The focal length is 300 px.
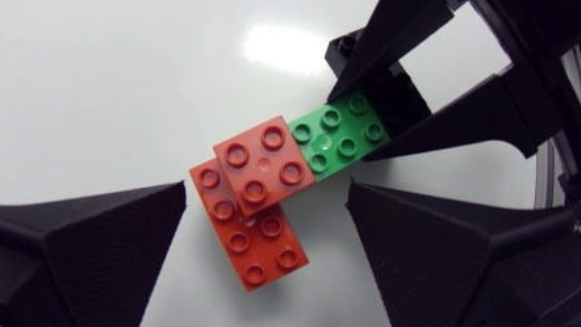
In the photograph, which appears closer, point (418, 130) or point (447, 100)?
point (418, 130)

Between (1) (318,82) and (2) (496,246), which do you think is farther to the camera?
(1) (318,82)

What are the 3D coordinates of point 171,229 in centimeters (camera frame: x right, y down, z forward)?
(-4.3, 2.6, 10.3)

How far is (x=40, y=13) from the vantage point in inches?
7.80

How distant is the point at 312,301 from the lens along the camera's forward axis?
18.1cm

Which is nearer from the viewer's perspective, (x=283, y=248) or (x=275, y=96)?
(x=283, y=248)

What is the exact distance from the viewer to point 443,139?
10.6 centimetres

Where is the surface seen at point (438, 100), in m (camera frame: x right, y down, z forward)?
(0.120, -0.046, 0.215)

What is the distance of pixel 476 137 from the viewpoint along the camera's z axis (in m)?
0.095

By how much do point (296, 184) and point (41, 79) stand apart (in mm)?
244

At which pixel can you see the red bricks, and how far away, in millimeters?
(253, 193), 115 millimeters

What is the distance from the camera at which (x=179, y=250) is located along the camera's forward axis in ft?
0.588

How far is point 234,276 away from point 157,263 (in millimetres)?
97

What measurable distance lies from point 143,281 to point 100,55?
202 mm

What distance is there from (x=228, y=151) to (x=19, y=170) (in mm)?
209

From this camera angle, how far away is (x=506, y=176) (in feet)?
0.686

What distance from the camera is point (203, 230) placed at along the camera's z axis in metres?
0.183

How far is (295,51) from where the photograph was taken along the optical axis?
0.211m
